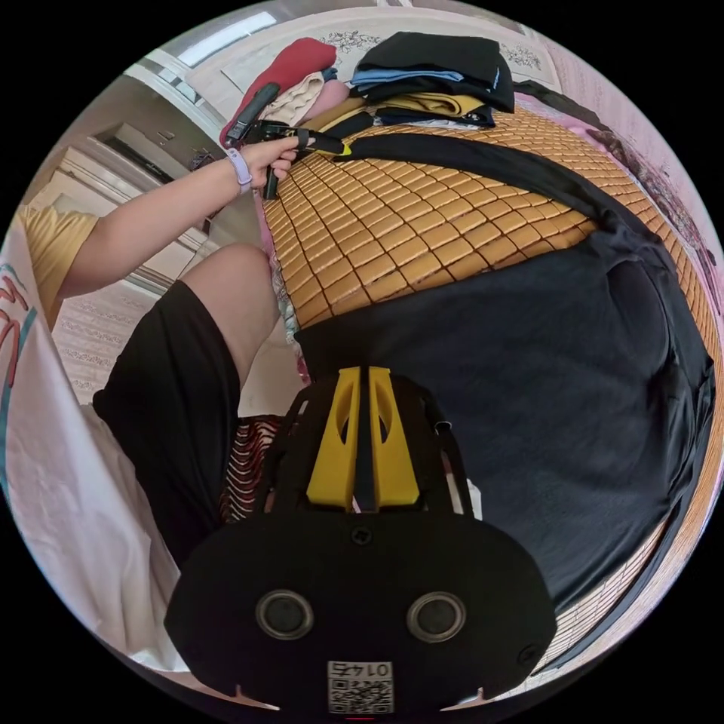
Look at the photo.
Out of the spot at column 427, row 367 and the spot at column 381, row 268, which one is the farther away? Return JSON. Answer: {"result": "spot at column 381, row 268"}
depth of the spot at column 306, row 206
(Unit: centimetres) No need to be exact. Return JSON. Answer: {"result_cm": 25}
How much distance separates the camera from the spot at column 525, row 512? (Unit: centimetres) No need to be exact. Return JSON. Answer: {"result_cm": 10}
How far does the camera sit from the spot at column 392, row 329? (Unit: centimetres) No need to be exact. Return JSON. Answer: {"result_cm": 16}
